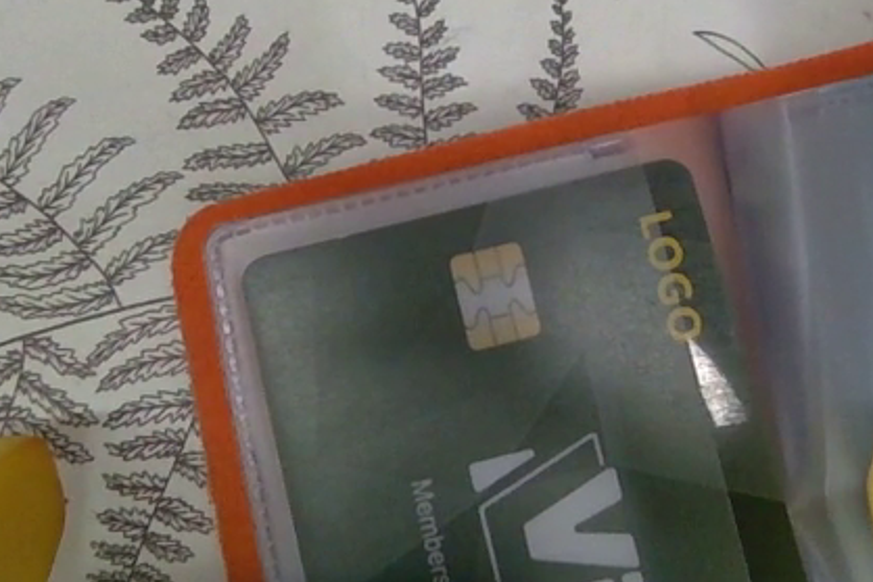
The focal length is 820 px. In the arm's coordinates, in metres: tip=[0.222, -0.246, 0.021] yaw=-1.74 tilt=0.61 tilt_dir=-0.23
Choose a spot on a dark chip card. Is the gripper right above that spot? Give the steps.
Dark chip card: pixel (483, 401)
Spot straight below the gripper: (463, 469)
Error right in the image ≈ 0.003 m
Error up in the image ≈ 0.008 m
Image right, in the arm's axes = (cos(yaw), sin(yaw)) = (cos(-1.74), sin(-1.74)) = (-0.168, -0.986)
Image up, in the arm's axes = (-sin(yaw), cos(yaw)) = (0.986, -0.168)
Move = error right × image right + error up × image up = 0.003 × (-0.168, -0.986) + 0.008 × (0.986, -0.168) = (0.007, -0.004) m
New position = tip + move = (0.222, -0.246) + (0.007, -0.004) = (0.229, -0.250) m
Distance to move = √(0.007² + (-0.004)²) = 0.008 m
Lined up (within 0.02 m)? 0.008 < 0.02, so yes
